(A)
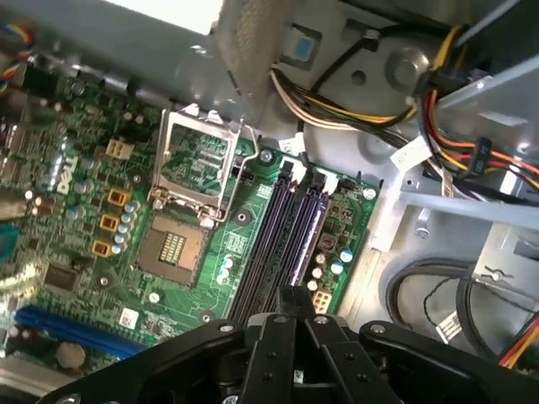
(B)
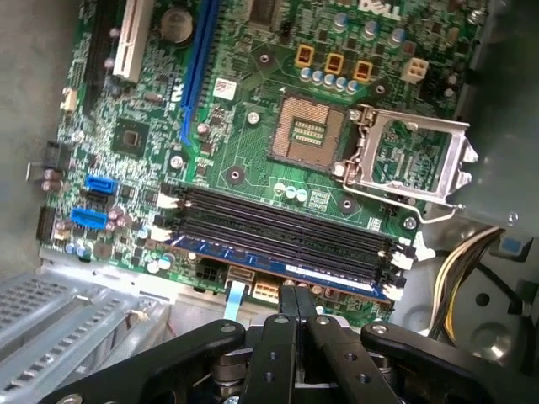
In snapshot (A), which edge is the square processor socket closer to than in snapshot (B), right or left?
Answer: left
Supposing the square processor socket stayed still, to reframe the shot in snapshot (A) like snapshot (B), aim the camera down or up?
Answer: down
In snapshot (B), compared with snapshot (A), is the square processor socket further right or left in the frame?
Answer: right
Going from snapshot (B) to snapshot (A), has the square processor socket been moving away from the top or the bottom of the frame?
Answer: the top
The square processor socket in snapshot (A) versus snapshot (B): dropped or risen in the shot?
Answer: dropped
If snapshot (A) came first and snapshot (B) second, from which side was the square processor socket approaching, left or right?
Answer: left
